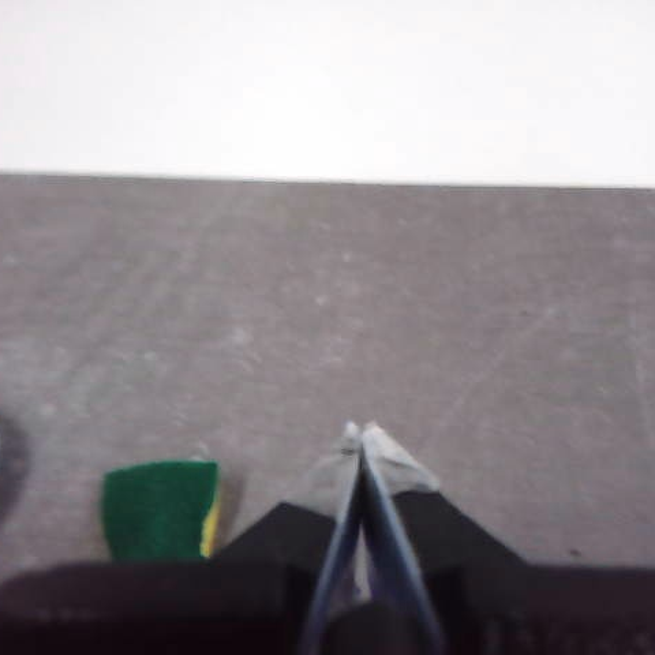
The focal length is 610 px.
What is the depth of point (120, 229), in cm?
69.2
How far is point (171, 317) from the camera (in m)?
0.56
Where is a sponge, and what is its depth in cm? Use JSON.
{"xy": [160, 509], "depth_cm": 34.5}
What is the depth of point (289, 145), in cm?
78.4
